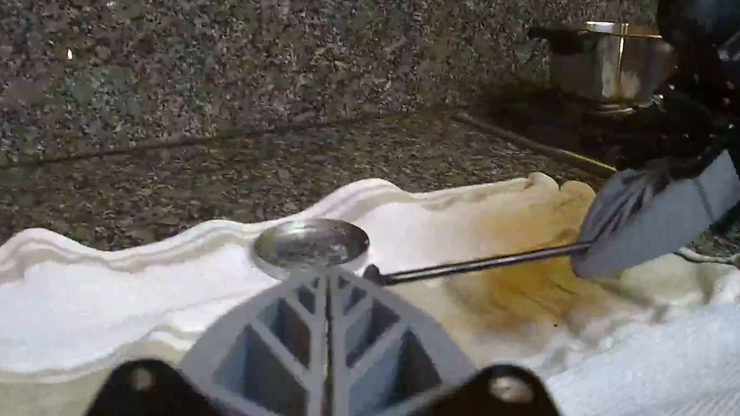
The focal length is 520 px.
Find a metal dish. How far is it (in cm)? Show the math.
Position in the image: (293, 246)
Edges: (252, 254), (369, 240)
Apparent span = √((369 − 252)² + (254 − 240)²) = 118 px
Actual span ≈ 8.5 cm
Depth = focal length × actual span ÷ apparent span = 520 × 8.5 ÷ 118 = 37.5 cm
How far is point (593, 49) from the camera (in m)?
0.61
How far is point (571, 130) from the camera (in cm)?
65.7
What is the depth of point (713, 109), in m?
0.22
